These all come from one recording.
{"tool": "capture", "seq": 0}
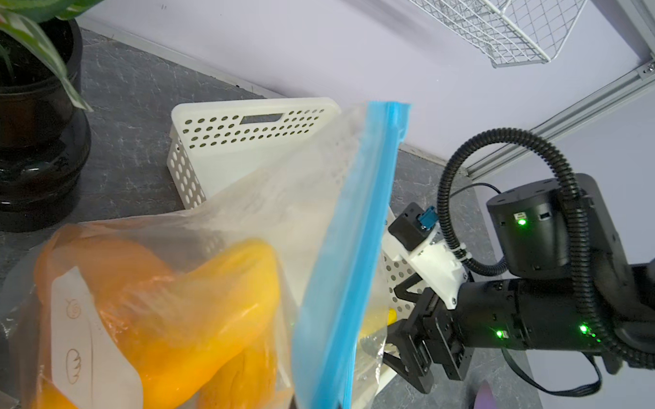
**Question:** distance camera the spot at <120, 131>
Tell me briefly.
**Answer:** 37.1 cm.

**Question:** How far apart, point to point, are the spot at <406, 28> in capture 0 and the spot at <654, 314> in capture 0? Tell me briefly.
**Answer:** 46.0 cm

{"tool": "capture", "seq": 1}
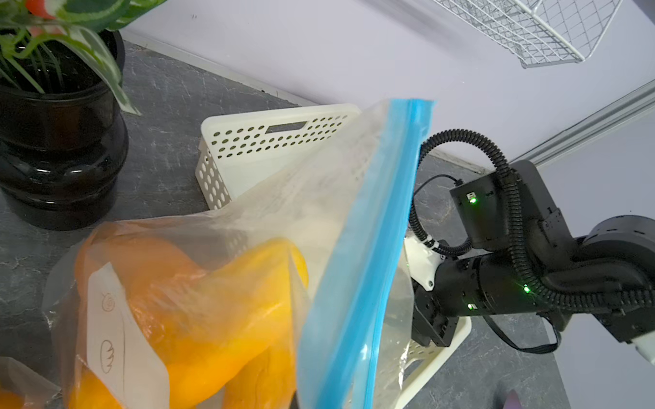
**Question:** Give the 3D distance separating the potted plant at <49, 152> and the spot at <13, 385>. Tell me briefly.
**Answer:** 15.3 cm

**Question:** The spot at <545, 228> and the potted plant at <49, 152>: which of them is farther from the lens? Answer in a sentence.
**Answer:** My answer is the spot at <545, 228>.

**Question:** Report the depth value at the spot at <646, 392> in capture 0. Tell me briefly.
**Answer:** Estimated at 57.8 cm.

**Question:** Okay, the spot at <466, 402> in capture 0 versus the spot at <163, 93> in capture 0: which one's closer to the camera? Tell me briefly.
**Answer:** The spot at <163, 93> in capture 0, I think.

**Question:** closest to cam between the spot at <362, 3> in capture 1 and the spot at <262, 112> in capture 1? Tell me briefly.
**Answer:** Closer: the spot at <262, 112> in capture 1

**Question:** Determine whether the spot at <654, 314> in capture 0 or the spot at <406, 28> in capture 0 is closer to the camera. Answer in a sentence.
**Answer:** The spot at <654, 314> in capture 0 is closest.

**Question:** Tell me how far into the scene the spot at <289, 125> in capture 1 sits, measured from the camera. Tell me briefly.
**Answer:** 46.0 cm, roughly.

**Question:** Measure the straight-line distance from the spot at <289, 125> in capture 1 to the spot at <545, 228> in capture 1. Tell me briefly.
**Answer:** Roughly 32.4 cm.

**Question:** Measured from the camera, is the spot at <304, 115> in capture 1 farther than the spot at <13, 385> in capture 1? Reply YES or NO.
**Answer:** YES

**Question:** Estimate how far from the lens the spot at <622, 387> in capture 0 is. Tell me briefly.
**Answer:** 59.9 cm, roughly.

